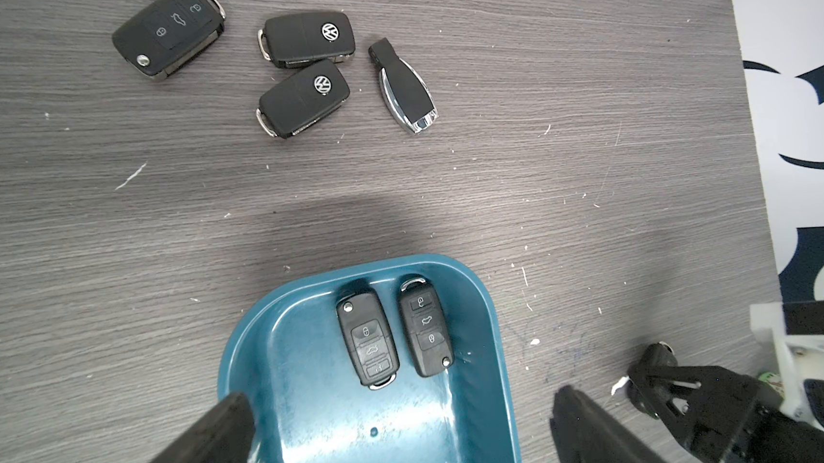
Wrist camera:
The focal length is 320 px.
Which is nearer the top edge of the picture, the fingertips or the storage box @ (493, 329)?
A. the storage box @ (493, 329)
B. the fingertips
A.
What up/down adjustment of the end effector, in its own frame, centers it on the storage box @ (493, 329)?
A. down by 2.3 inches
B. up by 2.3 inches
A.
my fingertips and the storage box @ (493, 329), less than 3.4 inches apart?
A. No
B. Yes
A.
